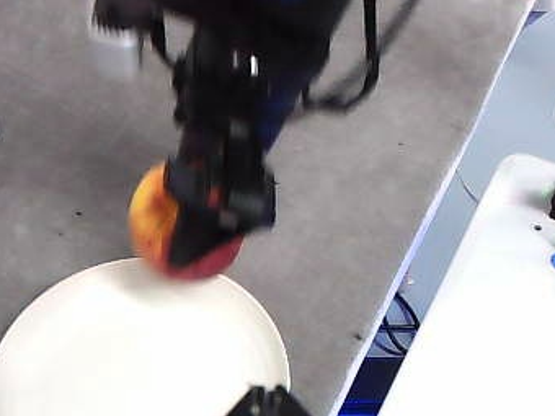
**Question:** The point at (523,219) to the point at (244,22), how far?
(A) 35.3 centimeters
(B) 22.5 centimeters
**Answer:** A

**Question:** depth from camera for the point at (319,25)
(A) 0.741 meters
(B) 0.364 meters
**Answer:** B

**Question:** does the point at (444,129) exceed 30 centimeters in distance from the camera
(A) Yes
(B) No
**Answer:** A

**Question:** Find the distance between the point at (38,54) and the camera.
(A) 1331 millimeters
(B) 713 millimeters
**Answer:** B

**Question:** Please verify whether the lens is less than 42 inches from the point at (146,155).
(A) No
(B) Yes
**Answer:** B

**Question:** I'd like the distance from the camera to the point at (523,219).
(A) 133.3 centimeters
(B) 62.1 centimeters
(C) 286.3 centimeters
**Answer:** B

